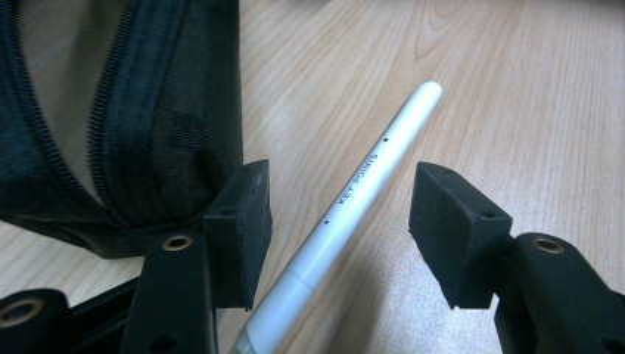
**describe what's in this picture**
A white pen marked "KEY POINTS" lies on a wood-grain surface between two black gripper fingers, with a black zippered fabric pouch on the left.

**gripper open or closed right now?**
Open

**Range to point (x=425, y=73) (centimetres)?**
Approximately 17.7 centimeters.

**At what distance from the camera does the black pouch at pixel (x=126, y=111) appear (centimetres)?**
Approximately 7.6 centimeters.

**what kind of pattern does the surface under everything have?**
Light wood grain

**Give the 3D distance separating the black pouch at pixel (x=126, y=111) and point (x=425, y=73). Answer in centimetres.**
Approximately 15.4 centimeters.

